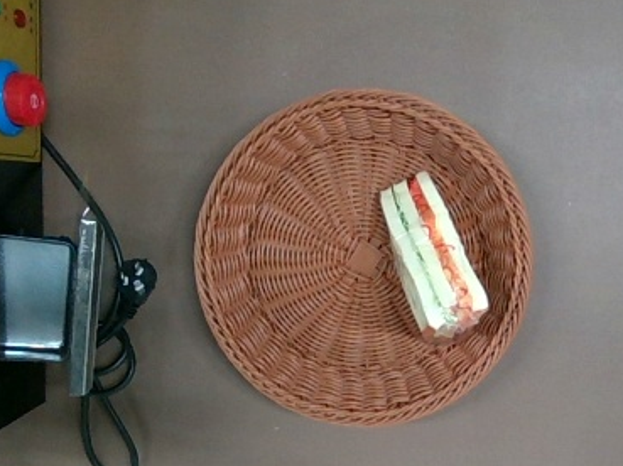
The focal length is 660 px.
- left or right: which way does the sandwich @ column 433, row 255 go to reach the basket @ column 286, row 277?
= left
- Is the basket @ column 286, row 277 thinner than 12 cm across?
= nope
